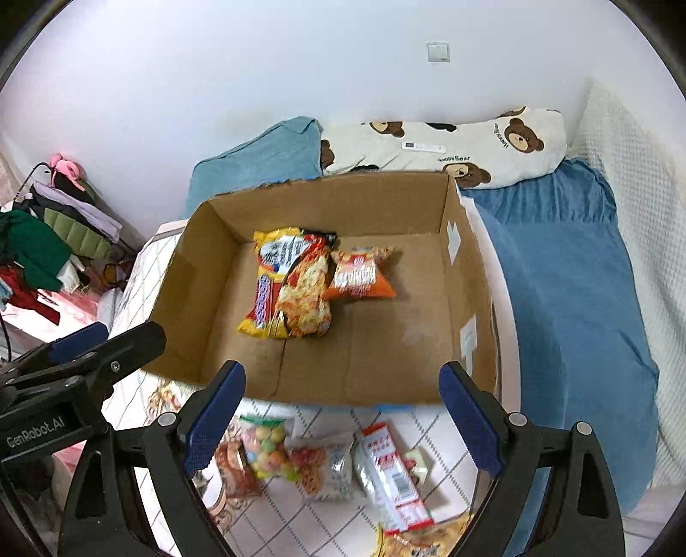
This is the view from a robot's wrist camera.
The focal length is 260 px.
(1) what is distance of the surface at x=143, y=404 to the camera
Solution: 0.337 m
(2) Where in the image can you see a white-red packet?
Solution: x=395, y=476
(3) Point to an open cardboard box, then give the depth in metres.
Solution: x=189, y=274, 0.310 m
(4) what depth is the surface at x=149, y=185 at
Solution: 1.240 m
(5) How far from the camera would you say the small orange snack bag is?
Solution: 0.293 m
